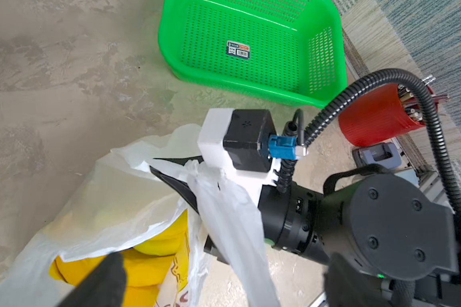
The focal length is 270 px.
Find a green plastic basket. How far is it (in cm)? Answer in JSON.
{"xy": [249, 36], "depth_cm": 61.6}
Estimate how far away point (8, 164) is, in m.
0.398
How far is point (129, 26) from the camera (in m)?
0.532
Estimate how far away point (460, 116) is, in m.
0.604
